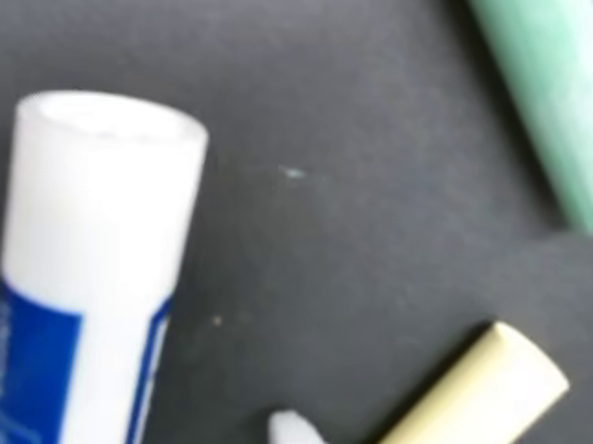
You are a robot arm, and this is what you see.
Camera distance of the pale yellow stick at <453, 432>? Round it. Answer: 8 cm
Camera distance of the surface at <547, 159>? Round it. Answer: 7 cm
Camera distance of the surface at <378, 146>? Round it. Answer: 7 cm
